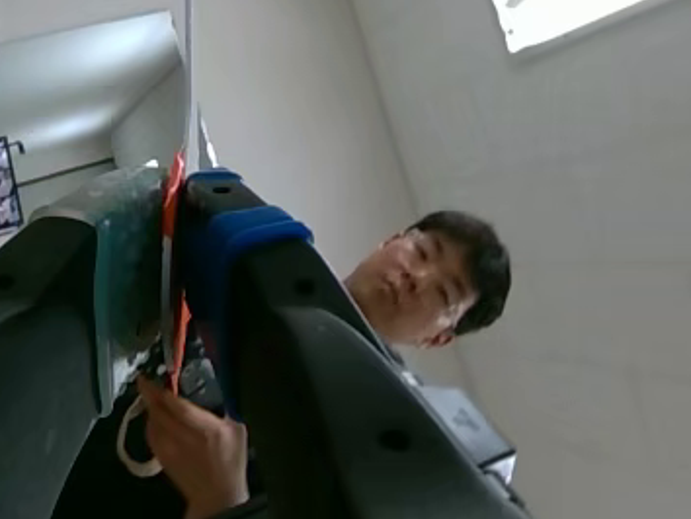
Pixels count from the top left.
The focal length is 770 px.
The surface at (x=506, y=0) lies at roughly 1.92 meters from the camera.
When the surface at (x=674, y=63) and the surface at (x=77, y=231) are compared by camera distance, the farther is the surface at (x=674, y=63).
Along the camera's viewing axis, the surface at (x=654, y=502) is 2.14 meters out.
